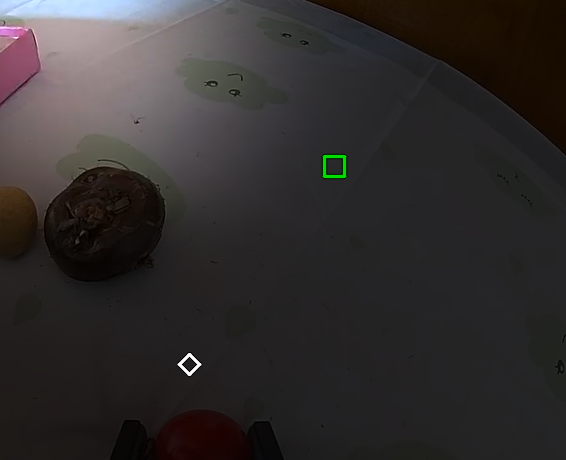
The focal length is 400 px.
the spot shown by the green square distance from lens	19.5 centimeters
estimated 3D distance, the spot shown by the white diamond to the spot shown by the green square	11.9 centimeters
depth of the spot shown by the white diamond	12.2 centimeters
